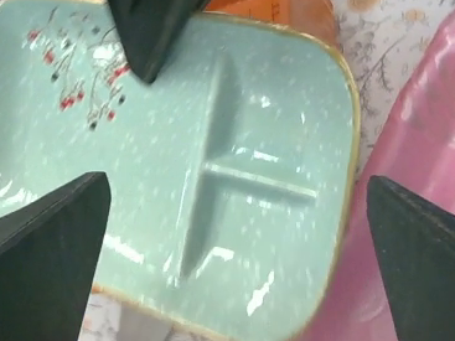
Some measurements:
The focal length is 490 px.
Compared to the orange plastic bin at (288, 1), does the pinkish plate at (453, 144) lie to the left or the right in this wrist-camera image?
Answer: right
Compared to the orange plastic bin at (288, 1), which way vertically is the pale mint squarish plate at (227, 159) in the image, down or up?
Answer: down
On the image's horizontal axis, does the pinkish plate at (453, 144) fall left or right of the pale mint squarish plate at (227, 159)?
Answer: right
